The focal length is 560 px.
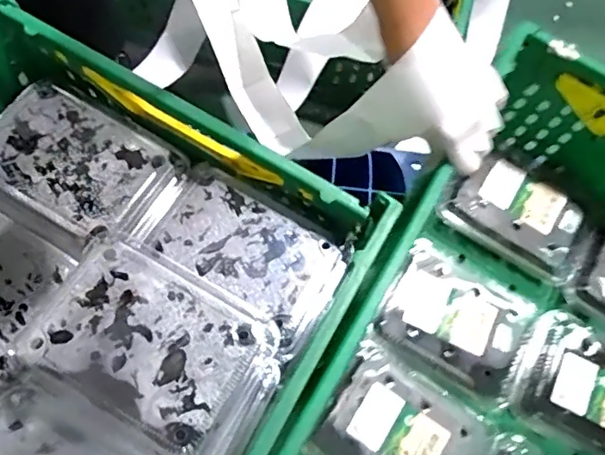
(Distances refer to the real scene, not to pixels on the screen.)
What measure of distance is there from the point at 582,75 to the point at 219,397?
1.461 ft

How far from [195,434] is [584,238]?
499 mm

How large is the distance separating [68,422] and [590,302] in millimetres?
549

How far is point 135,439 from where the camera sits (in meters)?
0.400

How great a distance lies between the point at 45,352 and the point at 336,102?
591 mm

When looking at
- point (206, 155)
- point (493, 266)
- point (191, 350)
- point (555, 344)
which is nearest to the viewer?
point (191, 350)

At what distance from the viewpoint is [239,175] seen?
1.702ft

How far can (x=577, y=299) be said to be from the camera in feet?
2.075

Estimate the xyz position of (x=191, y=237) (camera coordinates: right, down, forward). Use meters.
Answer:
(-0.096, 0.008, 0.481)

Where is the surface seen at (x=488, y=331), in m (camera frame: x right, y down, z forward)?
(0.193, 0.108, 0.580)

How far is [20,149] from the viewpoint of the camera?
485 mm

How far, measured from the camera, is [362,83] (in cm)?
82.2

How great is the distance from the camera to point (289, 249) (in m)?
0.486

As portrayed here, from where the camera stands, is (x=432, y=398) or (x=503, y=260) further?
(x=503, y=260)

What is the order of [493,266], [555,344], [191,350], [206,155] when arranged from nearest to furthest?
1. [191,350]
2. [206,155]
3. [555,344]
4. [493,266]

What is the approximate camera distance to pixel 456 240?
665mm

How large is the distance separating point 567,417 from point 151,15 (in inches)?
28.53

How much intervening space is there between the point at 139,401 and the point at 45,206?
193 millimetres

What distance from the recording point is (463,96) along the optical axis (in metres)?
0.444

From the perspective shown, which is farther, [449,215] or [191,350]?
[449,215]

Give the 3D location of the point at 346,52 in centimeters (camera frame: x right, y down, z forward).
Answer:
(4.3, -17.3, 55.1)

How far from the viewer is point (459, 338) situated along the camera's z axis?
576mm

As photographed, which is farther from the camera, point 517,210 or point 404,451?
point 517,210
